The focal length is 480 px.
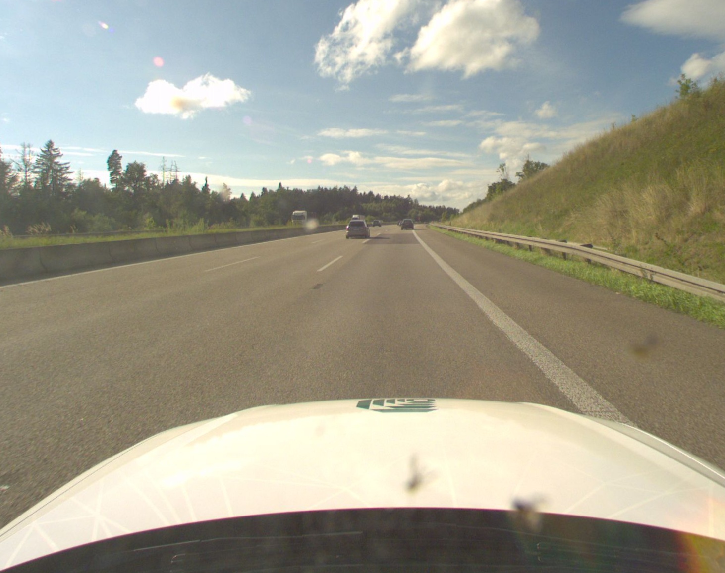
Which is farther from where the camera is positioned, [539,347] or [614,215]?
[614,215]

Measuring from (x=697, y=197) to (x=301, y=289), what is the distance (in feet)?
41.1

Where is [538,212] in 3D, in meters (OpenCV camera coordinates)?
(11.63, -4.80, 30.78)

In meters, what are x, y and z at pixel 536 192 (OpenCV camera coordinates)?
(14.13, -7.51, 37.51)

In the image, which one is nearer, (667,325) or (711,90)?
(667,325)

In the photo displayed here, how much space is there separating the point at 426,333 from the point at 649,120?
32.2m

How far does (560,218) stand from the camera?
25.8 metres

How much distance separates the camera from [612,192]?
66.6 ft

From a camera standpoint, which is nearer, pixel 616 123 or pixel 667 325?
pixel 667 325

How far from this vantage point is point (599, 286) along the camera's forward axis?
1029 cm

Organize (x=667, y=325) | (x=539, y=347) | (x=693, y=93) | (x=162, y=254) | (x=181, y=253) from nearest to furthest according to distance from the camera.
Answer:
(x=539, y=347)
(x=667, y=325)
(x=162, y=254)
(x=181, y=253)
(x=693, y=93)

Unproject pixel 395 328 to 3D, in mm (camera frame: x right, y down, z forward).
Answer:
(467, 551, 6878)

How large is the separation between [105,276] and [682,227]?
56.4 feet

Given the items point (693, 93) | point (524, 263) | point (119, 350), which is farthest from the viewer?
point (693, 93)

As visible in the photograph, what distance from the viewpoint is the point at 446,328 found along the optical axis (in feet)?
22.2

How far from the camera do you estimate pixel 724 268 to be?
10.8m

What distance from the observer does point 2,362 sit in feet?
19.0

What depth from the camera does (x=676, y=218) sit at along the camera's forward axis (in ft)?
47.1

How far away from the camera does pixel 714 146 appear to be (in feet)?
61.2

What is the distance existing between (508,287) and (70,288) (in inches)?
396

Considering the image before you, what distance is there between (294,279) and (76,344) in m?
6.59

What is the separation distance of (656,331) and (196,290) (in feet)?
29.7

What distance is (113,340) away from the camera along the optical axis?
21.8ft
